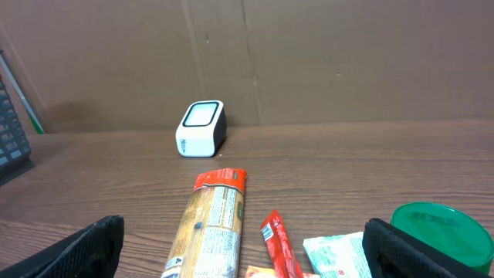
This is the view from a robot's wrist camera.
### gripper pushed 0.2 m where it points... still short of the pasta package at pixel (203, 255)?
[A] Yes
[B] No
[B]

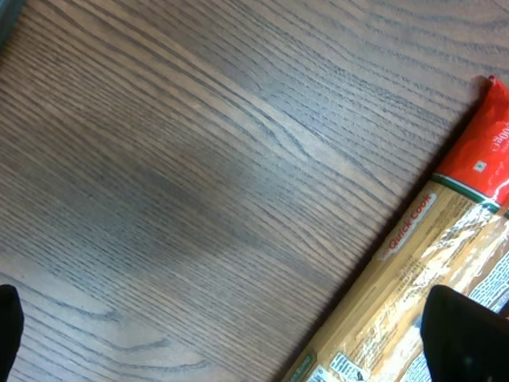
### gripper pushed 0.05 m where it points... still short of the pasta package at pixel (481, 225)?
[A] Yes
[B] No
[A]

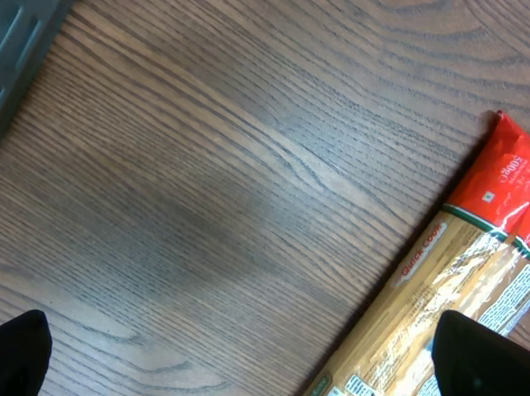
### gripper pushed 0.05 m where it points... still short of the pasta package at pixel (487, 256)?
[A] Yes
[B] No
[A]

